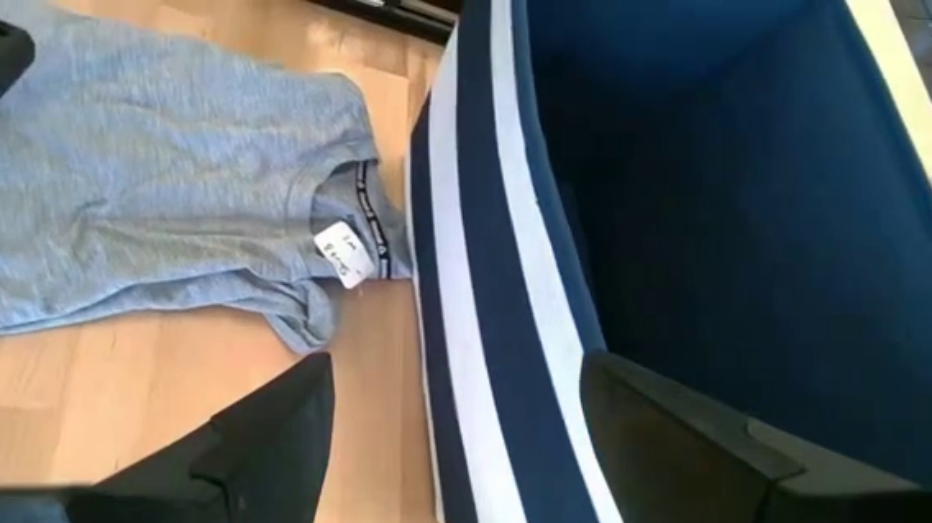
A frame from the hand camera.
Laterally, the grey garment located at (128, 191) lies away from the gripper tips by 8.5 inches to the left.
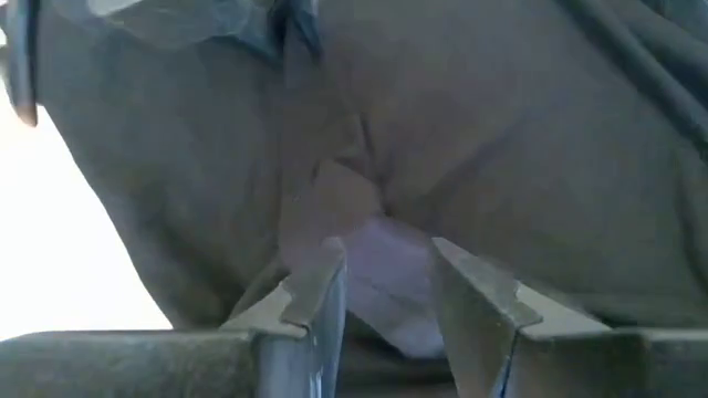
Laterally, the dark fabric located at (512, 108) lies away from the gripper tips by 3.8 inches to the right.
